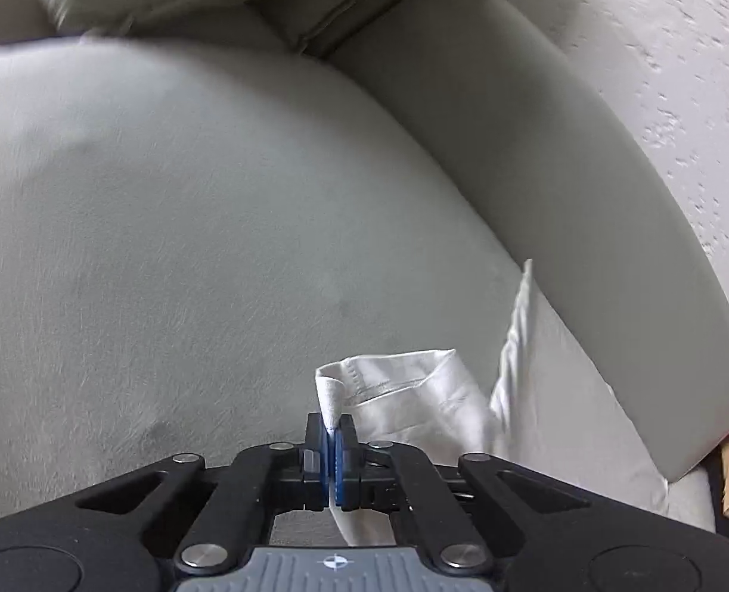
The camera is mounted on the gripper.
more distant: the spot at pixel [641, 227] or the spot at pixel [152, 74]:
spot at pixel [641, 227]
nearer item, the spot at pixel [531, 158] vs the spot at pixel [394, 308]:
spot at pixel [394, 308]
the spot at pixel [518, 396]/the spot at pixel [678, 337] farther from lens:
spot at pixel [678, 337]
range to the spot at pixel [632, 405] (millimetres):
574
